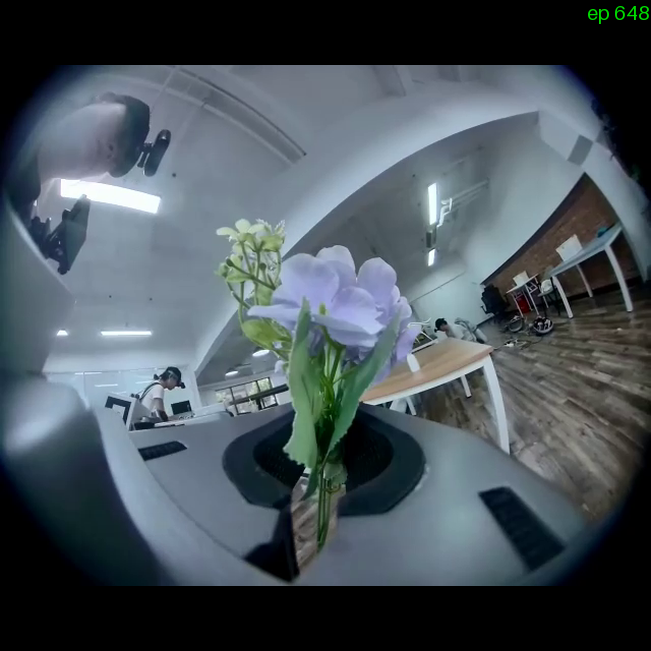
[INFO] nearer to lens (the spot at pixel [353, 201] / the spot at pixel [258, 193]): The spot at pixel [353, 201]
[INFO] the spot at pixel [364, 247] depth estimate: 3.9 m
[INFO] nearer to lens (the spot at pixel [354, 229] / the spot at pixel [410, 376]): The spot at pixel [410, 376]
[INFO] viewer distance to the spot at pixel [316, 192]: 1.3 m
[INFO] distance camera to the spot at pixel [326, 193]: 1.2 m
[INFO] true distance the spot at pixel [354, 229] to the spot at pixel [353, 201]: 2.3 m
